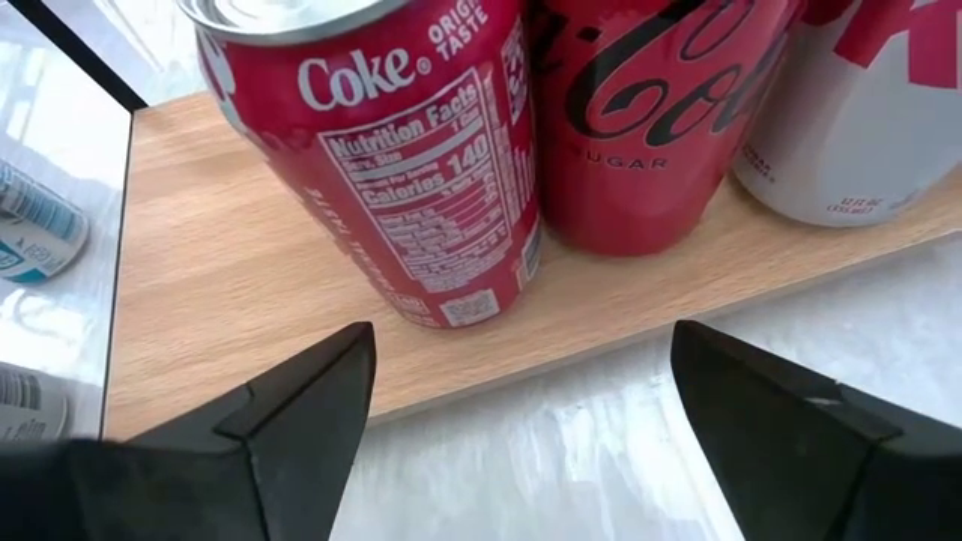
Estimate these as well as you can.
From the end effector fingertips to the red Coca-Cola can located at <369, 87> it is 6.4 centimetres.
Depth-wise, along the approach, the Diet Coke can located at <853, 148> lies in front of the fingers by 4.6 centimetres.
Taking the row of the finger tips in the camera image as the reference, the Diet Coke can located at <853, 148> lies above it.
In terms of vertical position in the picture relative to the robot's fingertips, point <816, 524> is further down.
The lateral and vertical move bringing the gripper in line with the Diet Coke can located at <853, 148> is 9.6 centimetres to the right and 4.0 centimetres up.
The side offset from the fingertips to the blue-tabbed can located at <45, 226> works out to 23.7 centimetres to the left.
